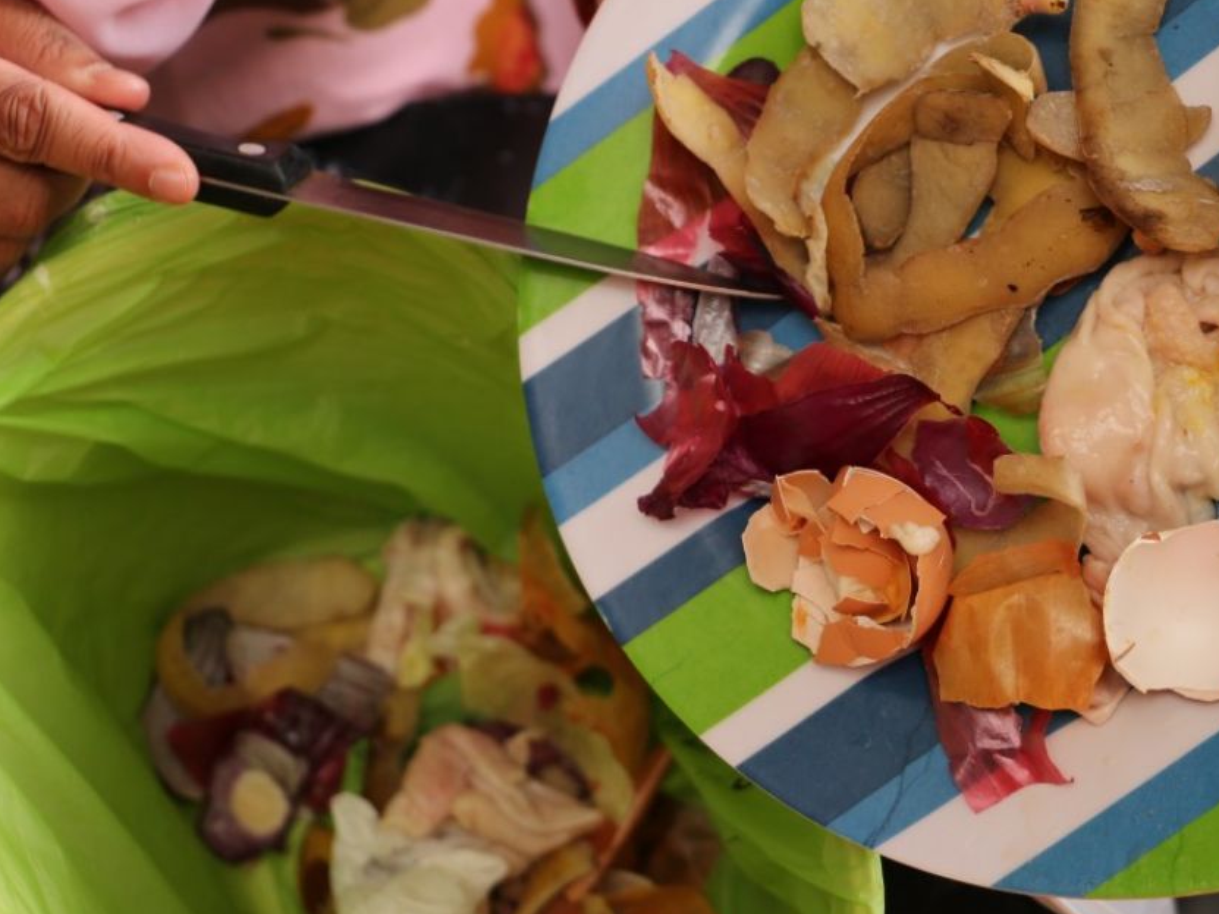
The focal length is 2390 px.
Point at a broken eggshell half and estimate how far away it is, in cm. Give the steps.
Position in the image: (853, 562)
Endpoints: (773, 495), (930, 627)
Span in pixels = sqrt((930 - 773)**2 + (627 - 495)**2) = 205 px
Physical span ~ 4.3 cm
Depth = focal length * physical span / span in pixels = 2390 * 4.3 / 205 = 50.1 cm
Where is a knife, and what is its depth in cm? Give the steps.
Position in the image: (332, 192)
Endpoints: (121, 118), (775, 298)
Span in pixels = sqrt((775 - 121)**2 + (298 - 118)**2) = 678 px
Physical span ~ 14.8 cm
Depth = focal length * physical span / span in pixels = 2390 * 14.8 / 678 = 52.2 cm
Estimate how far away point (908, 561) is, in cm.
50.0
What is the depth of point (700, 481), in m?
0.517
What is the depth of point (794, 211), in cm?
52.7
